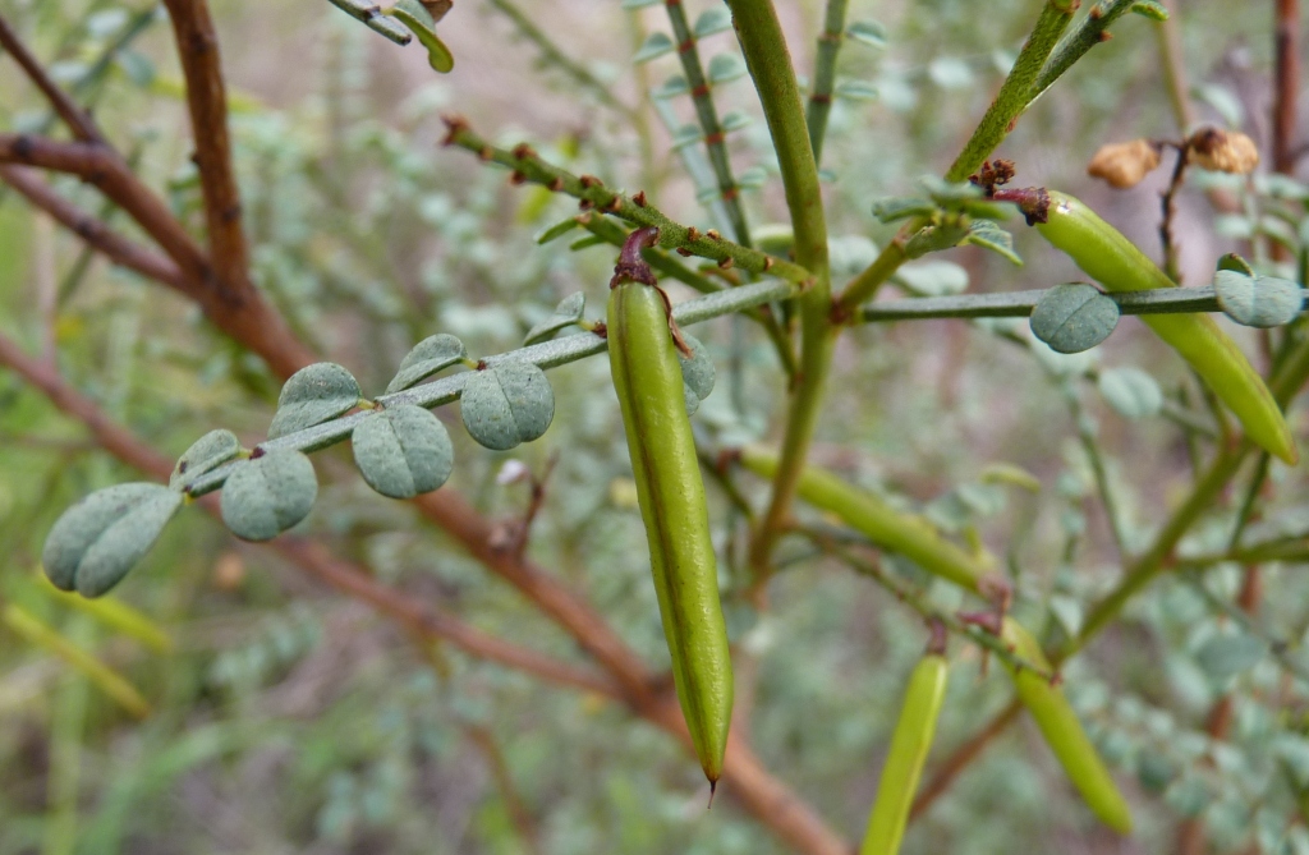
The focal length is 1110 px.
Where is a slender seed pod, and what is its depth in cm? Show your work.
Location: (670, 504)
Opposite edges: (635, 233), (717, 780)
Apparent size = sqrt((717 - 635)**2 + (780 - 233)**2) = 553 px
Real size ~ 3.7 cm
Distance from the camera = focal length * real size / apparent size = 1110 * 3.7 / 553 = 7.4 cm
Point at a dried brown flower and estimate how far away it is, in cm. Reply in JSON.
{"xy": [1124, 162], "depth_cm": 9.6}
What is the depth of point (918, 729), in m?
0.103
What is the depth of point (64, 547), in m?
0.066
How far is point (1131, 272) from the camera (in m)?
0.078
